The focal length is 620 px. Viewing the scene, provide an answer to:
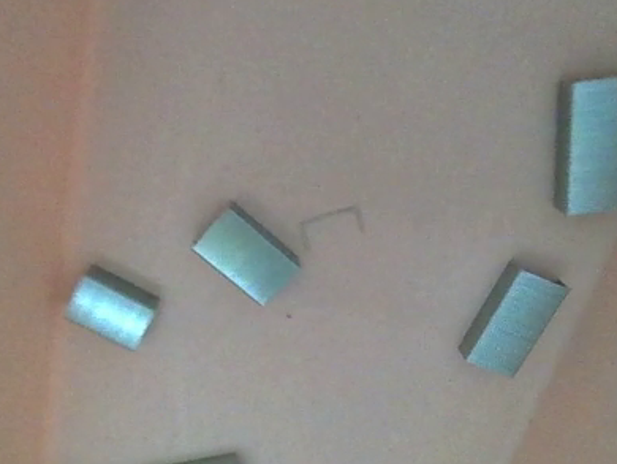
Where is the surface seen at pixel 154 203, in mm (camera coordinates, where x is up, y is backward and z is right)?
(6, -133, -33)

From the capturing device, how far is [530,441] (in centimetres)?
15.1

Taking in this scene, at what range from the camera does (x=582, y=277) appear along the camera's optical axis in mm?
140

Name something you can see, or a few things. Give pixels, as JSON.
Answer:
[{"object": "orange tray", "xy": [8, 212]}]

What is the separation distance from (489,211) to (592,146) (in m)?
0.023

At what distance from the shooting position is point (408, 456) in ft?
0.511

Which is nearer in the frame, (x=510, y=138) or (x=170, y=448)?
(x=510, y=138)

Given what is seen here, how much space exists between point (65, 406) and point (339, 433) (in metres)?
0.069

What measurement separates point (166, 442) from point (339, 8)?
4.27 inches

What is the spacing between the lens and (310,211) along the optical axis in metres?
0.135

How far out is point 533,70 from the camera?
12.8cm

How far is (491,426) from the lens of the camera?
0.503ft

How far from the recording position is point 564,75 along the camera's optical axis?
0.129m

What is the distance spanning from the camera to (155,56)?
124mm

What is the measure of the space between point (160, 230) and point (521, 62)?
0.266ft

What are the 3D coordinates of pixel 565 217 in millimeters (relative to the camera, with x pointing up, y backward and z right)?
(3, -137, 54)

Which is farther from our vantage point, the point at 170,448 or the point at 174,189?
the point at 170,448
